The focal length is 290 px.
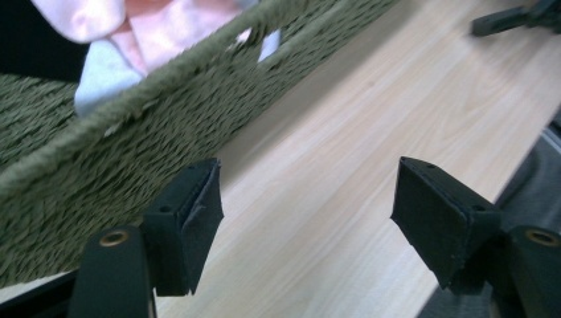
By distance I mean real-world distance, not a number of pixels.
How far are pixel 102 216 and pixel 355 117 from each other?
0.19 metres

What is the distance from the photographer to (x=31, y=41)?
0.19 meters

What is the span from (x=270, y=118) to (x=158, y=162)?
10.4 centimetres

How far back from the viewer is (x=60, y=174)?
91 mm

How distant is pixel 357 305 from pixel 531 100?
274 millimetres

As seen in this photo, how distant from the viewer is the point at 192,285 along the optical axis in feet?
0.24

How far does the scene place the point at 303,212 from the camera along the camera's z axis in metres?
0.21

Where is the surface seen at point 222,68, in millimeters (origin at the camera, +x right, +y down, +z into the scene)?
(-24, -37, 117)

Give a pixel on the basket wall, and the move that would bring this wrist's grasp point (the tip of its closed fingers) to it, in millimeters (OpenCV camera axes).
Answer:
(99, 159), offset (-74, -7, -12)

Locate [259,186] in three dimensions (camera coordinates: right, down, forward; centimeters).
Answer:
(-1.5, 2.0, 21.2)

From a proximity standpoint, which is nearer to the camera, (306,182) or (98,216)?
(98,216)

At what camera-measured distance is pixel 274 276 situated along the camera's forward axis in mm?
200

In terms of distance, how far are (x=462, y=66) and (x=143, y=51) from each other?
0.946ft

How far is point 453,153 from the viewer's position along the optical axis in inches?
10.11

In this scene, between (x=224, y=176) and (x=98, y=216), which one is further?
(x=224, y=176)

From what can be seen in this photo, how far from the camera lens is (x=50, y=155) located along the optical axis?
0.08 metres

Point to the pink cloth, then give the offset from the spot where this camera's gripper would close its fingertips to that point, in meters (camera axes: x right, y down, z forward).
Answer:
(159, 33), offset (-0.083, -0.083, 0.059)

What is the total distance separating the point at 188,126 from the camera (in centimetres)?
13.7

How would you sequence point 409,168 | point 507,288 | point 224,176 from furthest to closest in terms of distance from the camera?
point 224,176 > point 409,168 > point 507,288
